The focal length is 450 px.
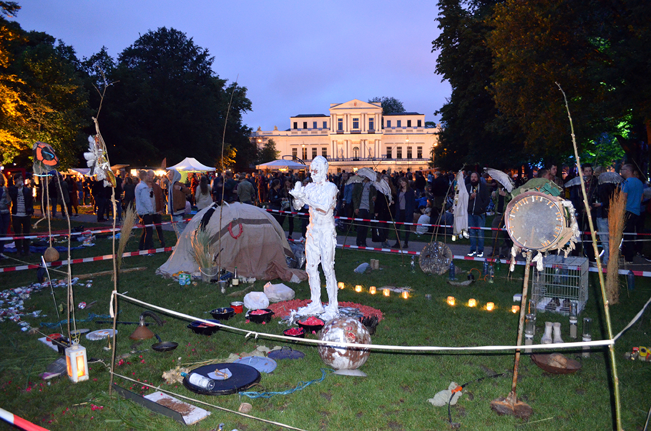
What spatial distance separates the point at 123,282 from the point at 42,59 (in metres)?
21.7

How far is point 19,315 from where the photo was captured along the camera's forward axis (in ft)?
22.8

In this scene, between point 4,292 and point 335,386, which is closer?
point 335,386

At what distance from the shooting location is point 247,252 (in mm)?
9539

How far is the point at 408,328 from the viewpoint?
21.6 feet

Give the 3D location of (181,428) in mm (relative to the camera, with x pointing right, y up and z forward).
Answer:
(-1283, -1902, 4035)

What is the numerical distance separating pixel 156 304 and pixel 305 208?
8.67 metres

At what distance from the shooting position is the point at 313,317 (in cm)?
634

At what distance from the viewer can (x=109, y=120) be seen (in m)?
35.5

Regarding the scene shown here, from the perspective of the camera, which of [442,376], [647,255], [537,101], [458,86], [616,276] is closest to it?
[442,376]

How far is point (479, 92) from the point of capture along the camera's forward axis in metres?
26.2

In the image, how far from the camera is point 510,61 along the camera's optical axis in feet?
55.5

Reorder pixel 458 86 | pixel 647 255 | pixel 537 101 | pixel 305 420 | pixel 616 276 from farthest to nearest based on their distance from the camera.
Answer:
pixel 458 86, pixel 537 101, pixel 647 255, pixel 616 276, pixel 305 420

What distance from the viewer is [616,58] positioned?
11.7 m

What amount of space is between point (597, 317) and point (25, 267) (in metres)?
9.89

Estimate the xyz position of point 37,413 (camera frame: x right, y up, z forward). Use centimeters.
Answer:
(-272, -187, 426)

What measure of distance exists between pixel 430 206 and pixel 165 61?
33593mm

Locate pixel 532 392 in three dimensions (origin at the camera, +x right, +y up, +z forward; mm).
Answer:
(2141, -1829, 4664)

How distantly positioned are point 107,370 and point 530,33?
1678cm

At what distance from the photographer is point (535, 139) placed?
1755cm

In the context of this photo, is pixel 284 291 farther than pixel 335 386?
Yes

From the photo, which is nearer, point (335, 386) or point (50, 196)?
point (335, 386)

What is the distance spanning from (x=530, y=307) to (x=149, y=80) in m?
40.1
